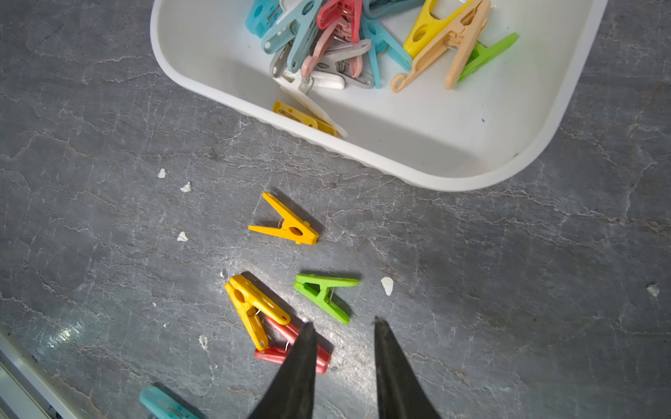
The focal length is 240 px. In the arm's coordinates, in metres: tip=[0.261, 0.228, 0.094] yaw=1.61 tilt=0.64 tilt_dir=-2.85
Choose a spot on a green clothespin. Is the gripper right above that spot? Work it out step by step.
Green clothespin: at (324, 295)
Where the gripper would land: (361, 293)
Gap right in the picture ≈ -0.026 m
Gap up in the picture ≈ -0.001 m
Picture right, in the arm's axes = (cos(yaw), sin(yaw)) = (cos(1.61), sin(1.61)) = (-0.039, 0.999)
Picture up, in the arm's axes = (-sin(yaw), cos(yaw)) = (-0.999, -0.039)
Move = gap right · picture right + gap up · picture up = -0.026 · (-0.039, 0.999) + (-0.001) · (-0.999, -0.039) = (0.002, -0.026) m
Target = tip + move = (0.261, 0.228) + (0.002, -0.026) = (0.263, 0.202) m
Length of the move = √(0.002² + (-0.026)²) = 0.026 m
Lined up (within 0.02 m)? 0.026 ≥ 0.02, so no
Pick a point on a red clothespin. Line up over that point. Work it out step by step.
Red clothespin: at (269, 355)
Where the gripper would land: (361, 293)
Gap right in the picture ≈ -0.068 m
Gap up in the picture ≈ -0.041 m
Picture right, in the arm's axes = (cos(yaw), sin(yaw)) = (cos(1.61), sin(1.61)) = (-0.039, 0.999)
Picture up, in the arm's axes = (-sin(yaw), cos(yaw)) = (-0.999, -0.039)
Move = gap right · picture right + gap up · picture up = -0.068 · (-0.039, 0.999) + (-0.041) · (-0.999, -0.039) = (0.044, -0.066) m
Target = tip + move = (0.261, 0.228) + (0.044, -0.066) = (0.305, 0.162) m
Length of the move = √(0.044² + (-0.066)²) = 0.079 m
Lined up before moving (within 0.02 m)? 0.079 ≥ 0.02, so no
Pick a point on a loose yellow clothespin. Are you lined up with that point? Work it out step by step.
Loose yellow clothespin: at (250, 308)
Where the gripper would land: (361, 293)
Gap right in the picture ≈ -0.084 m
Gap up in the picture ≈ -0.012 m
Picture right, in the arm's axes = (cos(yaw), sin(yaw)) = (cos(1.61), sin(1.61)) = (-0.039, 0.999)
Picture up, in the arm's axes = (-sin(yaw), cos(yaw)) = (-0.999, -0.039)
Move = gap right · picture right + gap up · picture up = -0.084 · (-0.039, 0.999) + (-0.012) · (-0.999, -0.039) = (0.015, -0.083) m
Target = tip + move = (0.261, 0.228) + (0.015, -0.083) = (0.276, 0.145) m
Length of the move = √(0.015² + (-0.083)²) = 0.084 m
Lined up (within 0.02 m)? 0.084 ≥ 0.02, so no
